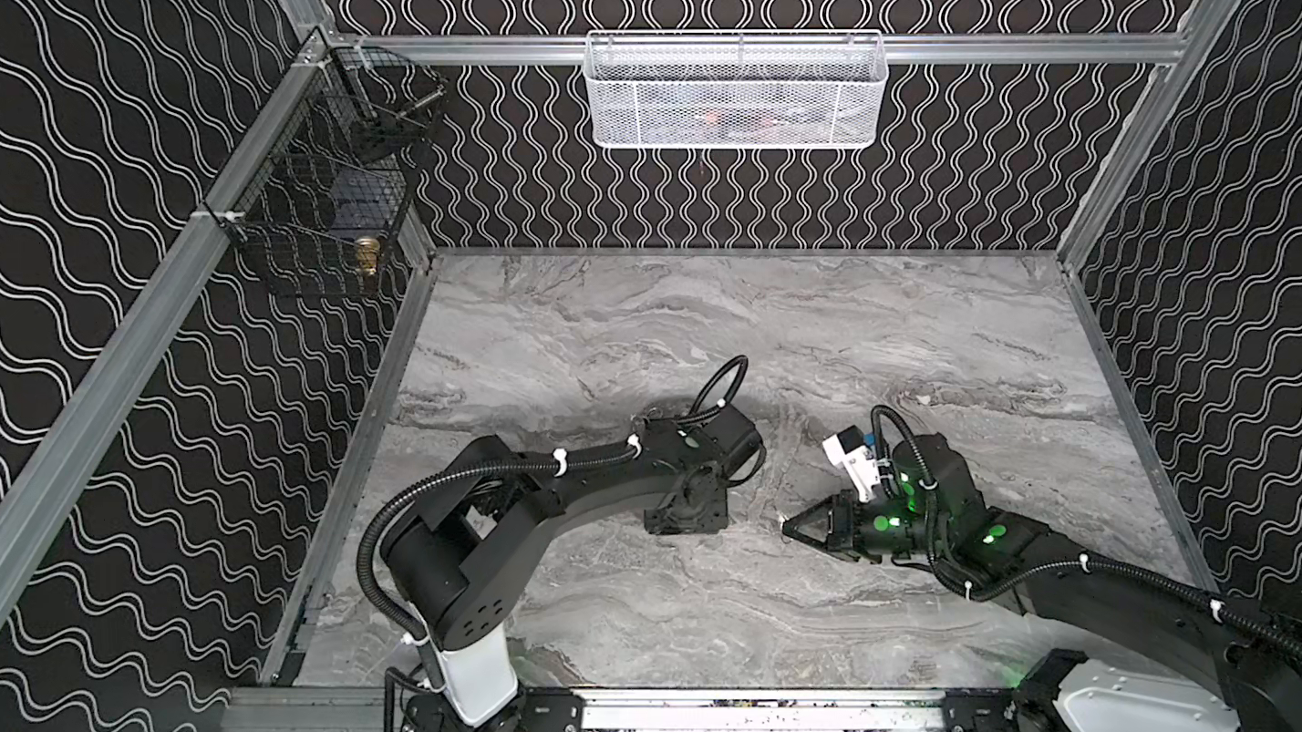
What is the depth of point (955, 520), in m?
0.651
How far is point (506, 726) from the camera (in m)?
0.654
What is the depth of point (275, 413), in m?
0.855
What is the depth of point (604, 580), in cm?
86.7
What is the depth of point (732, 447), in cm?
74.1
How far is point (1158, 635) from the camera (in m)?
0.497
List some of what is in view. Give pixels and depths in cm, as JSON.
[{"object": "aluminium base rail", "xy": [701, 729], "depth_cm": 77.1}, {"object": "brass padlock in basket", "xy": [366, 246], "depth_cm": 82.2}]
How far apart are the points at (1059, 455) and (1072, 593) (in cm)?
47.2
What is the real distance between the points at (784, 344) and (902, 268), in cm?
27.5
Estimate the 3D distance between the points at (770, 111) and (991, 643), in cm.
74.9
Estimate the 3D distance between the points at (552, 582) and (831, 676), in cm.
36.0
